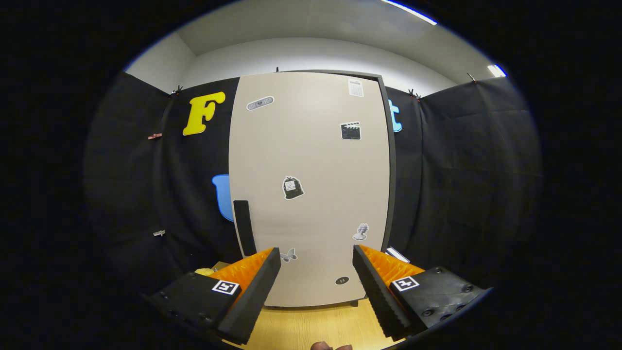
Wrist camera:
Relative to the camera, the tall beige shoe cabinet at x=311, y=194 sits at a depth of 0.328m.
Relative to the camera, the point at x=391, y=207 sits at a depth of 0.355m.
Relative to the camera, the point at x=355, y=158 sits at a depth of 0.336m.
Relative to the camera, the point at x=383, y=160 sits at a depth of 0.344m.
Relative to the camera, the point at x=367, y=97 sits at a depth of 0.329m.
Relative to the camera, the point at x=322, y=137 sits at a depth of 0.322m.
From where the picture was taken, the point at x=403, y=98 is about 0.855m away.
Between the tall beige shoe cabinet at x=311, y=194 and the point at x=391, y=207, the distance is 0.202m.
